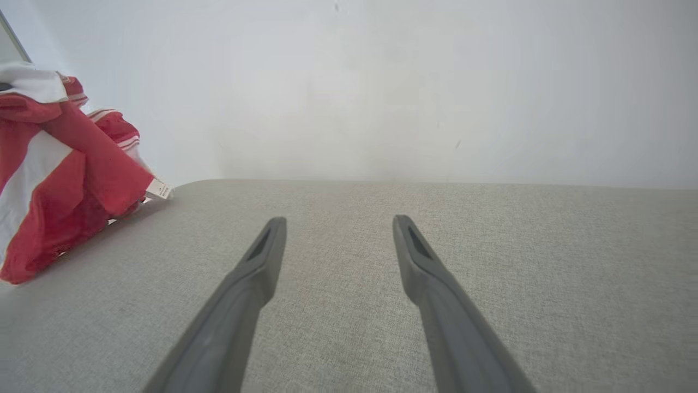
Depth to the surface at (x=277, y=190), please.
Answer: 43.2 centimetres.
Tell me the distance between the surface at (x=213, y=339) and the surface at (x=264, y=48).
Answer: 60.3 centimetres.
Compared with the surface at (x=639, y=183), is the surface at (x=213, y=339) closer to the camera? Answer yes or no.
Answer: Yes.
